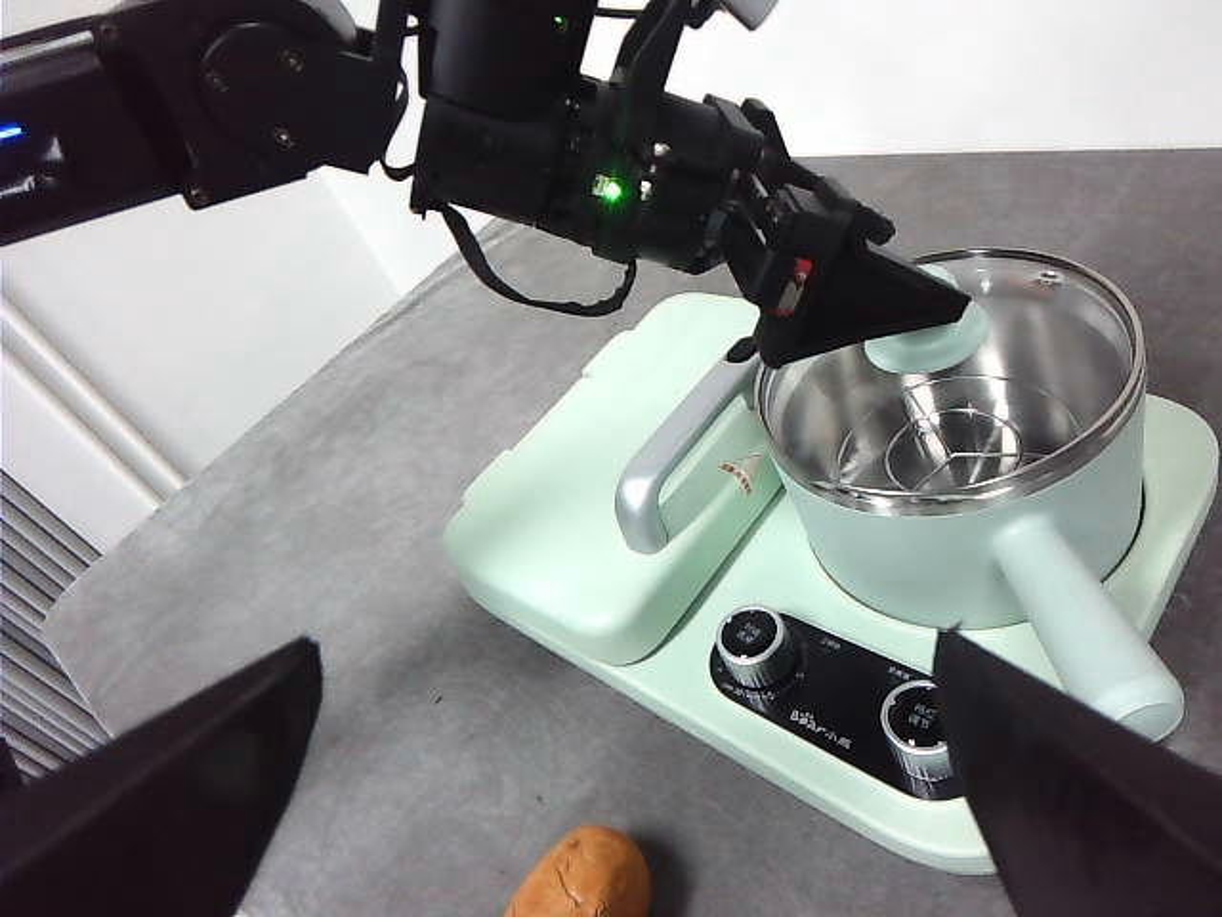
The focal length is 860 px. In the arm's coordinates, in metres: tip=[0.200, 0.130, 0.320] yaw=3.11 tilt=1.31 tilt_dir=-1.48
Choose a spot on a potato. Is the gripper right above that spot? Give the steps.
Potato: pixel (596, 874)
Going straight down, the gripper lands: below the image
Gap right in the image ≈ -0.123 m
Gap up in the image ≈ 0.109 m
Image right, in the arm's axes = (cos(yaw), sin(yaw)) = (cos(3.11), sin(3.11)) = (-1.000, 0.032)
Image up, in the arm's axes = (-sin(yaw), cos(yaw)) = (-0.032, -1.000)
Move = gap right × image right + gap up × image up = -0.123 × (-1.000, 0.032) + 0.109 × (-0.032, -1.000) = (0.120, -0.113) m
New position = tip + move = (0.200, 0.130) + (0.120, -0.113) = (0.320, 0.017) m
Distance to move = √(0.120² + (-0.113)²) = 0.165 m
Lined up (within 0.02 m)? 0.165 ≥ 0.02, so no
